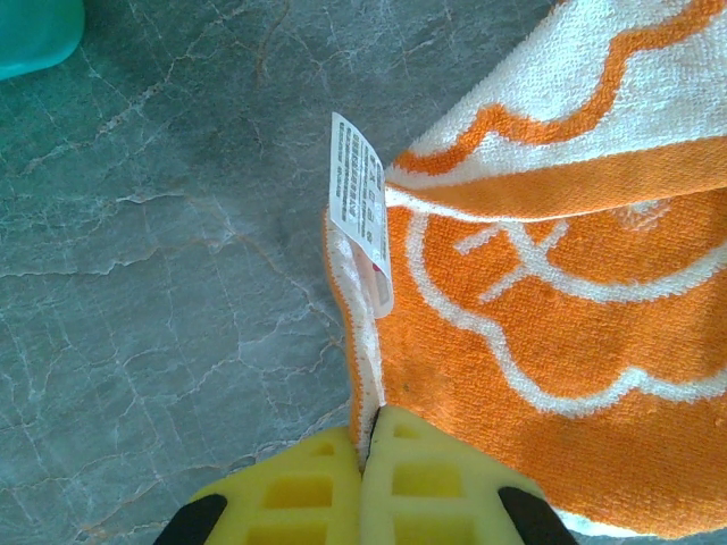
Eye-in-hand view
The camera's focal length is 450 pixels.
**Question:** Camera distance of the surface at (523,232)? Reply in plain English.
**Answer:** From the viewpoint of this photo, the surface at (523,232) is 14.0 cm away.

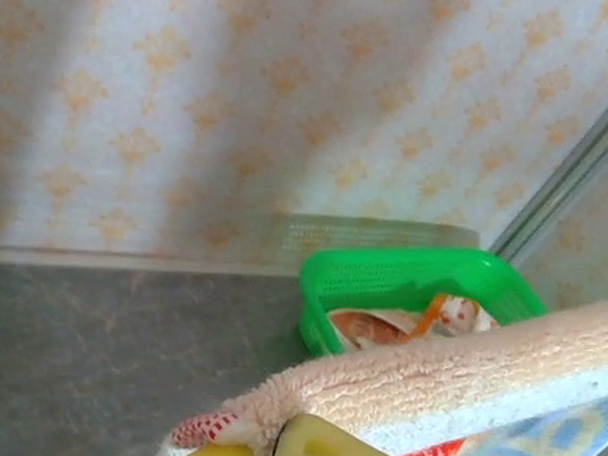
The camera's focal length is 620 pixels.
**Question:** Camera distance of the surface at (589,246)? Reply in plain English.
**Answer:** From the viewpoint of this photo, the surface at (589,246) is 92.6 cm away.

